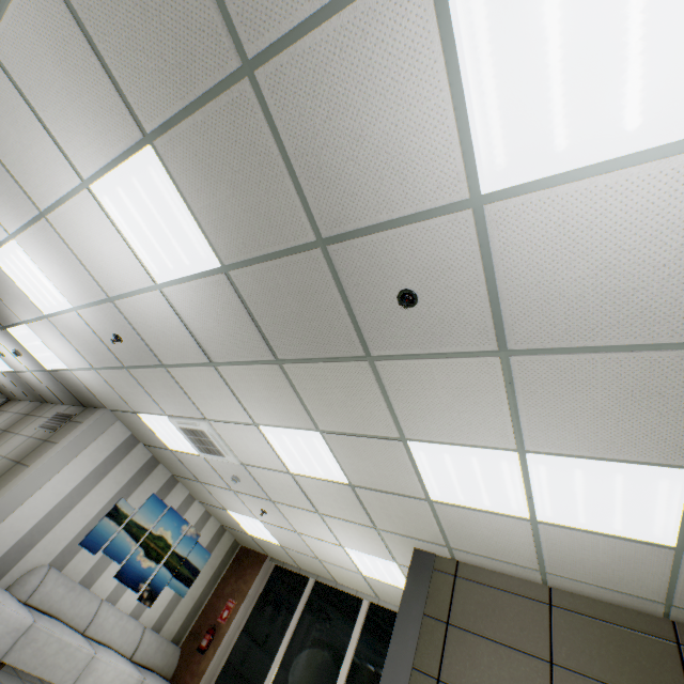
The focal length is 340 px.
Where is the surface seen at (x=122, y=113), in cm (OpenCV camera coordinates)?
(-150, -156, 234)

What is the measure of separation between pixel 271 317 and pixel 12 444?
757cm

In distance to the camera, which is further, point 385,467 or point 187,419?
point 187,419

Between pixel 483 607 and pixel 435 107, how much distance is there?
15.8 feet

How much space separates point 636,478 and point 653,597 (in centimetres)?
178

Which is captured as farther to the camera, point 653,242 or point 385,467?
point 385,467

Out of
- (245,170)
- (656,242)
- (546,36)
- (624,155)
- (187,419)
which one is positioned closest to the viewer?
(546,36)

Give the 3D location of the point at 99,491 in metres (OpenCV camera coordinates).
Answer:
(-4.47, 2.76, 6.32)

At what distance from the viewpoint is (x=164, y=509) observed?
7262mm

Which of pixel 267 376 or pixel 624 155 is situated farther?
pixel 267 376

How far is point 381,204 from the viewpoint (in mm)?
1987

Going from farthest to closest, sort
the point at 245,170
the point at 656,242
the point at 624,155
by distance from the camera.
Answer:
the point at 245,170, the point at 656,242, the point at 624,155

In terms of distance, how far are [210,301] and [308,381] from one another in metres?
1.19

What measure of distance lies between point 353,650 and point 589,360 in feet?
23.4

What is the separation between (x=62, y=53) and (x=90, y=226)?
55.0 inches

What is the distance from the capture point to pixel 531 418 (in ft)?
8.14

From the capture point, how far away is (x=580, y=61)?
1.33 meters

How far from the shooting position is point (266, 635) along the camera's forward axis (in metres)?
7.11

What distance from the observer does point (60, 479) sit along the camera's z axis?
584 cm

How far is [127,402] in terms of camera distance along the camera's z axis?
5824 mm

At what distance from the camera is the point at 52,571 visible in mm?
5574

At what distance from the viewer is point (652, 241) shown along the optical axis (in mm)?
1573

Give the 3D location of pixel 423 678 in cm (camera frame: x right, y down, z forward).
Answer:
(85, 351, 357)
